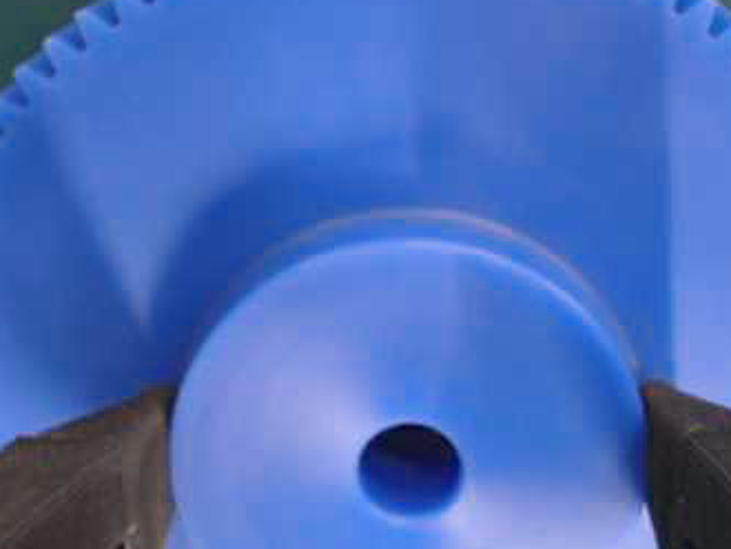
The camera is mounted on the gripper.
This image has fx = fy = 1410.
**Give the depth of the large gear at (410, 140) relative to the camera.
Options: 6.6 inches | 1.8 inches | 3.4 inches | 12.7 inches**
6.6 inches

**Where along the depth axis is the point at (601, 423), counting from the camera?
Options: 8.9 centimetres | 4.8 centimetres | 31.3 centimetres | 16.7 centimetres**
16.7 centimetres

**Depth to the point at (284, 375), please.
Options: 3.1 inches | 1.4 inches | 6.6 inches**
6.6 inches

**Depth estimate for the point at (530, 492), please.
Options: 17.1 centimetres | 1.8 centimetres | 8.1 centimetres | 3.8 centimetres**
17.1 centimetres

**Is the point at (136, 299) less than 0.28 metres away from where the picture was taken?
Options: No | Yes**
Yes

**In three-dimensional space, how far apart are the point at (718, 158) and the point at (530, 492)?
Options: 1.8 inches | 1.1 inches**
1.8 inches

